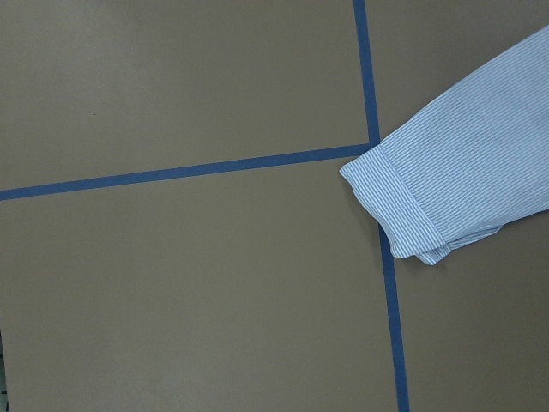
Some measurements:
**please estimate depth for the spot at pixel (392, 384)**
14.3 in

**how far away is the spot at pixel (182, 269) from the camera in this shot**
15.5 in

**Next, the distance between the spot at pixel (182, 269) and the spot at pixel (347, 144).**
7.9 in

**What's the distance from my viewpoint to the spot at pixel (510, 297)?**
13.7 in

